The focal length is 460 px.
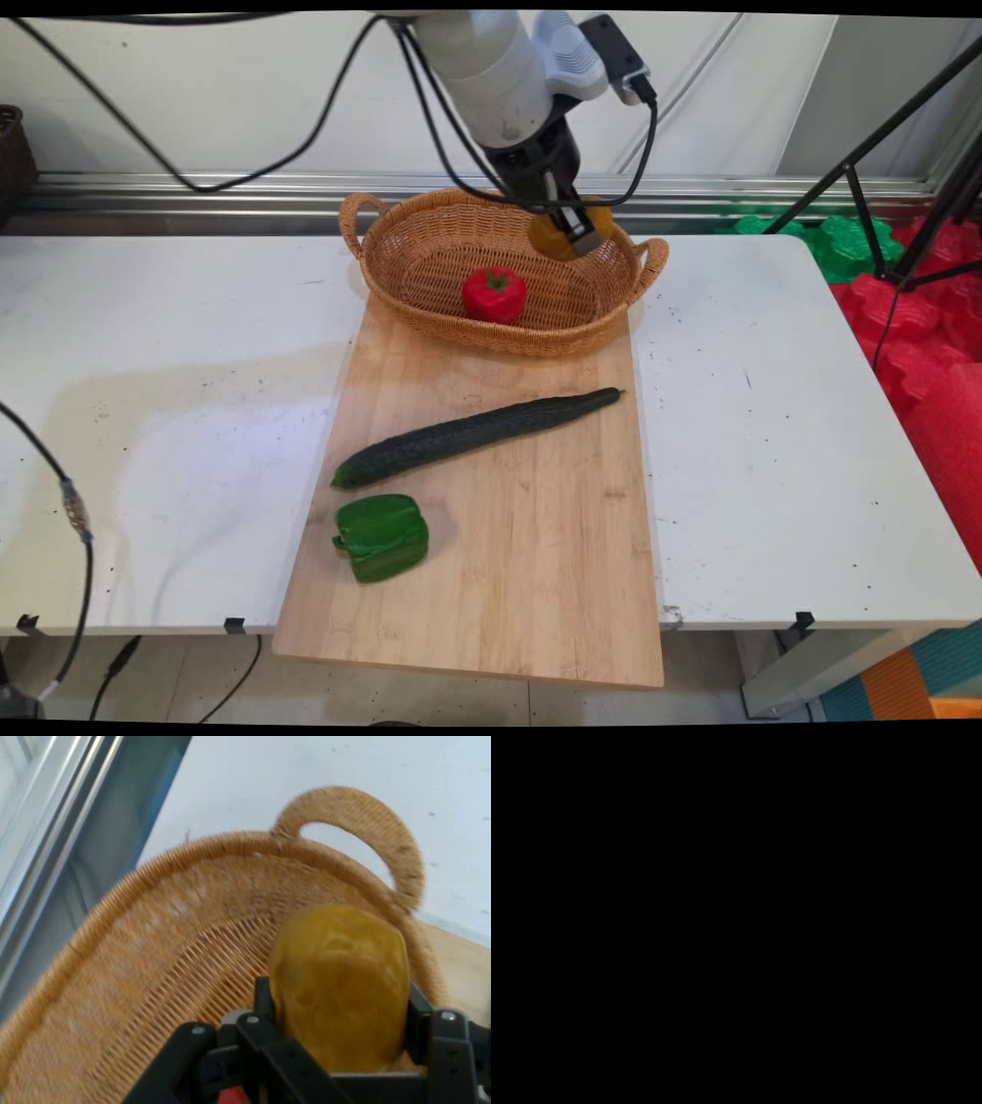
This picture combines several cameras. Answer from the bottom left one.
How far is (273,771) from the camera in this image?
45.0 centimetres

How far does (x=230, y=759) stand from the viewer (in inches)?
18.36

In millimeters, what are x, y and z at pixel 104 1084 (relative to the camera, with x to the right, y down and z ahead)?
(-112, 131, 372)

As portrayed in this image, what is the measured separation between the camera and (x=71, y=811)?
643 millimetres

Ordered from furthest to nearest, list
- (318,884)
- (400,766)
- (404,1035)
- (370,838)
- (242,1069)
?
(400,766)
(318,884)
(370,838)
(404,1035)
(242,1069)

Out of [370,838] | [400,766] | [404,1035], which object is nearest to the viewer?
[404,1035]

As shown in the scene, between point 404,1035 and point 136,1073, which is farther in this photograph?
point 136,1073

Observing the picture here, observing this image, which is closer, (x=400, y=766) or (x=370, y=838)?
(x=370, y=838)

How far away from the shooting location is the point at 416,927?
0.925 feet

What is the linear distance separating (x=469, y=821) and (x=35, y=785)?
533 millimetres

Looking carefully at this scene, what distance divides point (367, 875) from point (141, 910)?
0.173 meters

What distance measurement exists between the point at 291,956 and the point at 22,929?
585 mm

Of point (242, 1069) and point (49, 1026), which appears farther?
point (49, 1026)

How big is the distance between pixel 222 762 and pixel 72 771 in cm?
26.8

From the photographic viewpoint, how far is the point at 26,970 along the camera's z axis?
68.0 cm

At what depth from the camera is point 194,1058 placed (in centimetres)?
12.0

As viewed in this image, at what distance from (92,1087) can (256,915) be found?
7.39 inches

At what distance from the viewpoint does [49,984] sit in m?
0.350

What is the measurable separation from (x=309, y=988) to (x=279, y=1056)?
0.149 feet

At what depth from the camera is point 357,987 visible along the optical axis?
0.483ft

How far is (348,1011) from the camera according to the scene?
148 mm

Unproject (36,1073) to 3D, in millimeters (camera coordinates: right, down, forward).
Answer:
(-160, 118, 358)

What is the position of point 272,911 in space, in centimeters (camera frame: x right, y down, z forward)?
(2.1, -0.7, 37.2)
